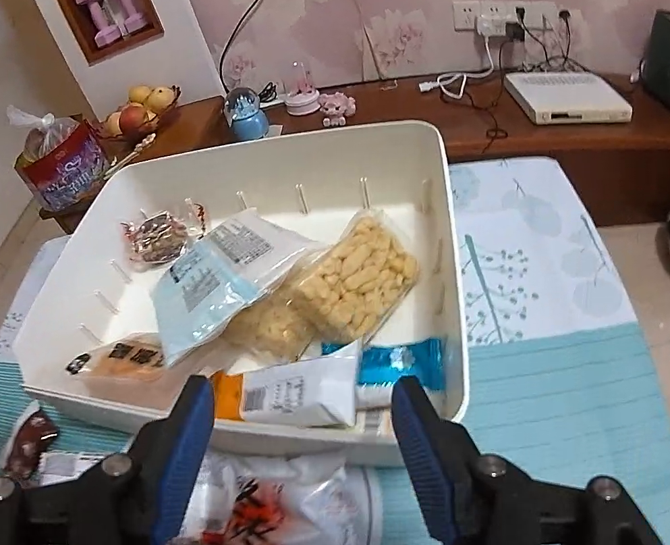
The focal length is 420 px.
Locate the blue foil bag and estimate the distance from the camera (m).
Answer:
[399,359], 0.247 m

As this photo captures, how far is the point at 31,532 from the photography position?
0.054 metres

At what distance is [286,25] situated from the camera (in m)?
1.066

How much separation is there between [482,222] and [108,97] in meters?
1.251

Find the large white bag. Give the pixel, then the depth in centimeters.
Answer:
(295, 528), 17.7 centimeters

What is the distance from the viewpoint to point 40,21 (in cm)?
179.1

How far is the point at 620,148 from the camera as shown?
871 mm

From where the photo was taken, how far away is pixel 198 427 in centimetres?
9.9

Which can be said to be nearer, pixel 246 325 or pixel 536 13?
pixel 246 325

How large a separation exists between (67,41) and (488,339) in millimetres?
1365

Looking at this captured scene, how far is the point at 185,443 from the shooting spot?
0.292 feet

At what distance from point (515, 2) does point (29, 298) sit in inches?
53.83

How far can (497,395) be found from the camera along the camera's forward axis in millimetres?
250

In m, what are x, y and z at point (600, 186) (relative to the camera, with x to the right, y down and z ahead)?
(0.757, -0.241, 0.979)

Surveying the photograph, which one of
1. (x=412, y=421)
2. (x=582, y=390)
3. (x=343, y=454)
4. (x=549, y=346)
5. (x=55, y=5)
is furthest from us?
(x=55, y=5)

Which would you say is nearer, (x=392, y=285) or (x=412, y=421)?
(x=412, y=421)

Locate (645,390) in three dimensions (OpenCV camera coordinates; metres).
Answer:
(0.221, 0.080, 0.222)

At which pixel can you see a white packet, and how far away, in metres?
(295, 393), 0.230 metres

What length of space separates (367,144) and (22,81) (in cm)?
257.7

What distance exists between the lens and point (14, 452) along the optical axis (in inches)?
10.54
